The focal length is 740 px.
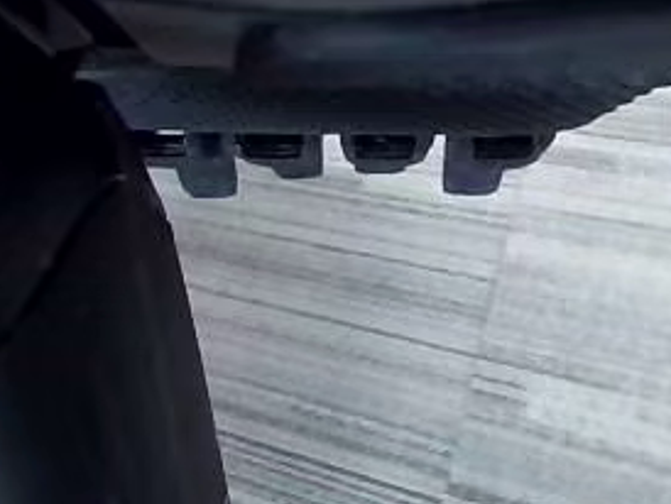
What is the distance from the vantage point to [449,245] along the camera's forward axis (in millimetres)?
639

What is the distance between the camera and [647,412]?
1.837ft

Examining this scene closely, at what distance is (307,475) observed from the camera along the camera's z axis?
622 mm

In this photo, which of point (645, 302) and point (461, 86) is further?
point (645, 302)

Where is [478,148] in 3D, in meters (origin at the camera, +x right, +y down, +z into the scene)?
(0.020, -0.014, 0.109)

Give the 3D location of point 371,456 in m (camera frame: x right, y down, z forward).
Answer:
(0.030, 0.171, 0.611)

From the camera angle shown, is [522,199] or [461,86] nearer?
[461,86]

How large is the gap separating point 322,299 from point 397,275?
0.071m

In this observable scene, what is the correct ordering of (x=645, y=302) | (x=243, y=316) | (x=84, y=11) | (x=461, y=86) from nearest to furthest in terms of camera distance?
(x=84, y=11), (x=461, y=86), (x=645, y=302), (x=243, y=316)

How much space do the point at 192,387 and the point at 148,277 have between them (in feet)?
0.050

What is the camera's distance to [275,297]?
0.675 metres

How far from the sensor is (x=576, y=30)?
0.067 m

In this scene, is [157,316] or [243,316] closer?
[157,316]

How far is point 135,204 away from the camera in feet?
0.202

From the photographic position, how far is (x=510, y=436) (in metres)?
0.582

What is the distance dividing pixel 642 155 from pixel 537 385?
19.8 centimetres

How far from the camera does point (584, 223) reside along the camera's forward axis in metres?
0.611

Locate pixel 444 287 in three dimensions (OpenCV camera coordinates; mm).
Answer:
(91, 31, 631)

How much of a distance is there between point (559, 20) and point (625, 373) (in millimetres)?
554

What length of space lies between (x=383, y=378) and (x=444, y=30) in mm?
576

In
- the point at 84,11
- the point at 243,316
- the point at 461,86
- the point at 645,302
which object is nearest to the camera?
the point at 84,11

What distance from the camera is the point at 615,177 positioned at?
614 millimetres

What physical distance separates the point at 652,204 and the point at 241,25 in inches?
23.37
